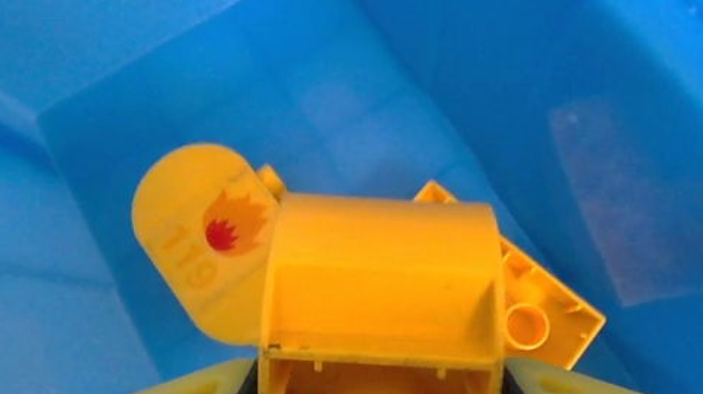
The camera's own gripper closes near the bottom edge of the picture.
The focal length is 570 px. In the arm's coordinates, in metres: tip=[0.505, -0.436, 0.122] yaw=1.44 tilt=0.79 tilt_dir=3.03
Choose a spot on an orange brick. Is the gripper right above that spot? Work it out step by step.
Orange brick: pixel (383, 262)
Spot straight below the gripper: (378, 386)
Gap right in the image ≈ 0.001 m
Gap up in the image ≈ 0.016 m
Image right, in the arm's axes = (cos(yaw), sin(yaw)) = (cos(1.44), sin(1.44)) = (0.130, 0.991)
Image up, in the arm's axes = (-sin(yaw), cos(yaw)) = (-0.991, 0.130)
Move = gap right × image right + gap up × image up = 0.001 × (0.130, 0.991) + 0.016 × (-0.991, 0.130) = (-0.016, 0.003) m
Target = tip + move = (0.505, -0.436) + (-0.016, 0.003) = (0.489, -0.433) m
Distance to move = √((-0.016)² + 0.003²) = 0.016 m
Lined up (within 0.02 m)? 0.016 < 0.02, so yes
